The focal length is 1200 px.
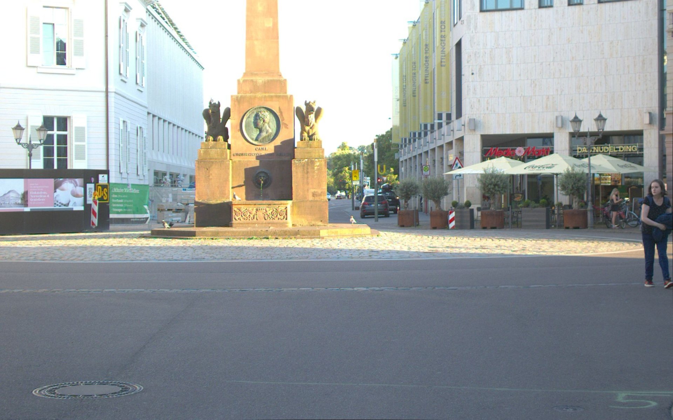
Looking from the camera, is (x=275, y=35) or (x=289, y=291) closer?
(x=289, y=291)

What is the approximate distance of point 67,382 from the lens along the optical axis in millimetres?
9143

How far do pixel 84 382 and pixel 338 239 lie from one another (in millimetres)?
21062

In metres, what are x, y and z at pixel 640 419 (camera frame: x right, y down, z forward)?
(2.00, 1.39, 7.83)

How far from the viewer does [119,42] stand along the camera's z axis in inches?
2332

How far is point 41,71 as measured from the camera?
57.4 metres

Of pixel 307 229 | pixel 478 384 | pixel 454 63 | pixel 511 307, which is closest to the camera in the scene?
pixel 478 384

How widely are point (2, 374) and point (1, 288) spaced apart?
893 centimetres

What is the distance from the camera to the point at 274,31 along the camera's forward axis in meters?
33.4

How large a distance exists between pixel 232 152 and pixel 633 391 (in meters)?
24.3

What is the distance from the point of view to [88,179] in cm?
4798

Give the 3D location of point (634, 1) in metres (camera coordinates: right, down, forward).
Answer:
(13.92, -9.41, 55.69)

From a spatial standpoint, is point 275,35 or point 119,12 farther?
point 119,12

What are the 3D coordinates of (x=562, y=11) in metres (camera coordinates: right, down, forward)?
(10.95, -9.26, 57.57)

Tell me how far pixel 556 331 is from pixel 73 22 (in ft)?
161

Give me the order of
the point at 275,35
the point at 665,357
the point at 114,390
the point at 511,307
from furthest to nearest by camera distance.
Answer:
the point at 275,35 > the point at 511,307 > the point at 665,357 > the point at 114,390

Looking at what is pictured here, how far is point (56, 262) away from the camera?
2375cm

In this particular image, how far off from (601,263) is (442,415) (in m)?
16.3

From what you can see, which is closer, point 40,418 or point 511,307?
point 40,418

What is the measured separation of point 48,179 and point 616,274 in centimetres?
3078

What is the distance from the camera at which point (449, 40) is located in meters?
64.7

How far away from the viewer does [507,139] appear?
2603 inches

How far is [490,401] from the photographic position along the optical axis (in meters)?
8.56
